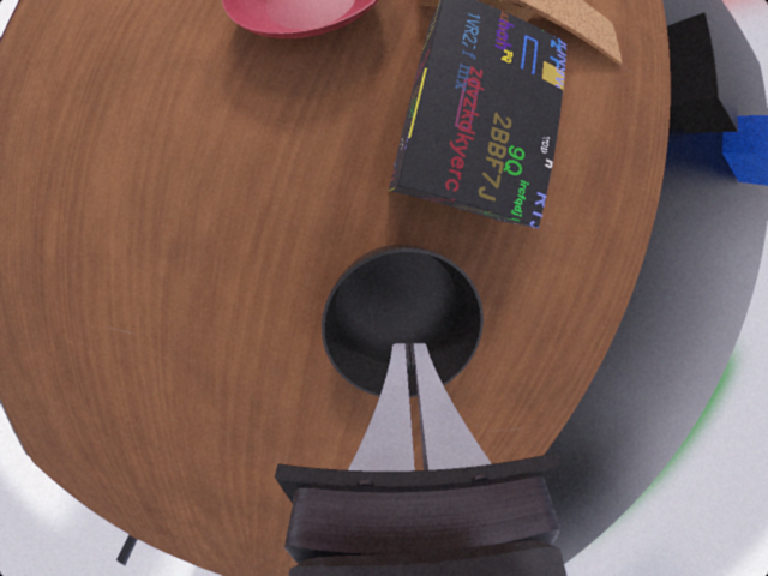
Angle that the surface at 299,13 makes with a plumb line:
90 deg
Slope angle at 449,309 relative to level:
0 deg
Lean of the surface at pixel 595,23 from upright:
78 deg
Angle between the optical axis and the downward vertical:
17 deg
